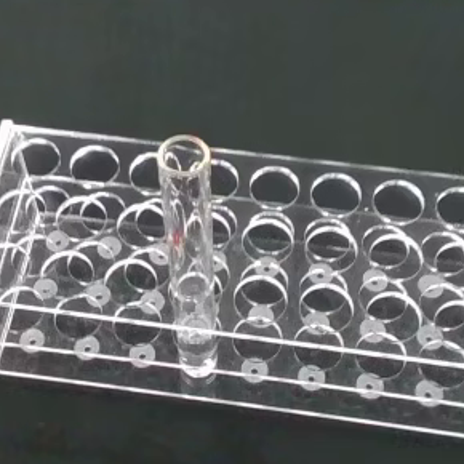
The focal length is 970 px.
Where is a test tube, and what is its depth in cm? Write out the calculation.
Pixel: (183, 156)
Opposite edges: (168, 258), (212, 256)
Apparent span = √((212 − 168)² + (258 − 256)²) = 44 px
Real span ≈ 1.5 cm
Depth = focal length × real span / apparent span = 970 × 1.5 / 44 = 33.1 cm
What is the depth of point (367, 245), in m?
0.373
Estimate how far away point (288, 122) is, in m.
0.484
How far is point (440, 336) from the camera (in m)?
0.391
